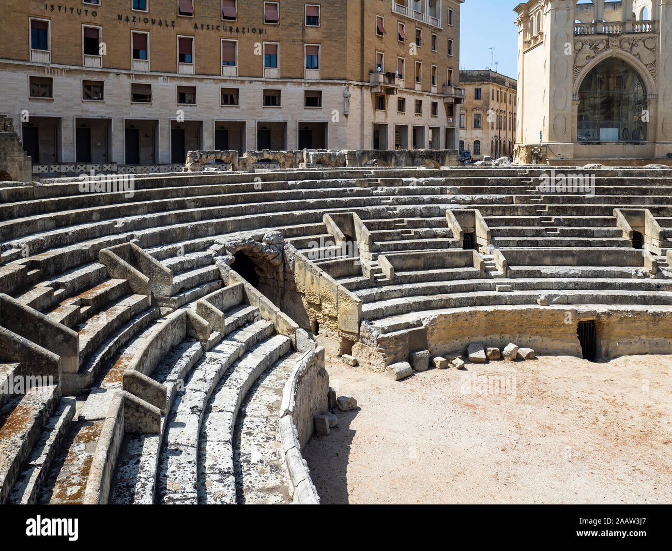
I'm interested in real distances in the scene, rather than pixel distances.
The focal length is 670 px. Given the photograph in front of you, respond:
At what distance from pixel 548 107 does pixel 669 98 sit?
216 inches

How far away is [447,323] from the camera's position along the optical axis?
1532 cm

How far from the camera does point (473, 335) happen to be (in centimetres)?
1573

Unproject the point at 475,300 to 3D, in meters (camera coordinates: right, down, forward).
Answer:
(3.35, 0.61, 16.08)

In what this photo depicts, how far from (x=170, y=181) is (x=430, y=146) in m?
32.8

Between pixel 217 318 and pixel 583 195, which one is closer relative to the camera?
pixel 217 318

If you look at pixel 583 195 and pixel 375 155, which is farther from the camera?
pixel 375 155

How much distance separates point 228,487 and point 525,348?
10.2 metres

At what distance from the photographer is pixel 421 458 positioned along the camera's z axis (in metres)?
10.5

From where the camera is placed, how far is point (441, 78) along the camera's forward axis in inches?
1833

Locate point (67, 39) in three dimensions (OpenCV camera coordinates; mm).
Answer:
(-12415, -10943, 31125)

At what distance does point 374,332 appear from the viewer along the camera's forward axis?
14352 mm

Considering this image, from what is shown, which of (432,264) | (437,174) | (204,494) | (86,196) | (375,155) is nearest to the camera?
(204,494)

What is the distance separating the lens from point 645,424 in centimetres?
1195

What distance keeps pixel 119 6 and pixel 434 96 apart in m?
22.0

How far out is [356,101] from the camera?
39.3 metres

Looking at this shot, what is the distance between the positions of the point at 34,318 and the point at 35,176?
19126 mm

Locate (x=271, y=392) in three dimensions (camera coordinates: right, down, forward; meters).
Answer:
(-0.98, 1.78, 10.25)

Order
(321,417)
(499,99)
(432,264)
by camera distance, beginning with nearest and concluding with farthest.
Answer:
(321,417) < (432,264) < (499,99)

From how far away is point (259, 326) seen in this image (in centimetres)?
1269

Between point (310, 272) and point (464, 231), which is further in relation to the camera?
point (464, 231)

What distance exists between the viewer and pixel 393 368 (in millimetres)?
14094

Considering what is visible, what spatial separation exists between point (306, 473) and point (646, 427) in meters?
7.24
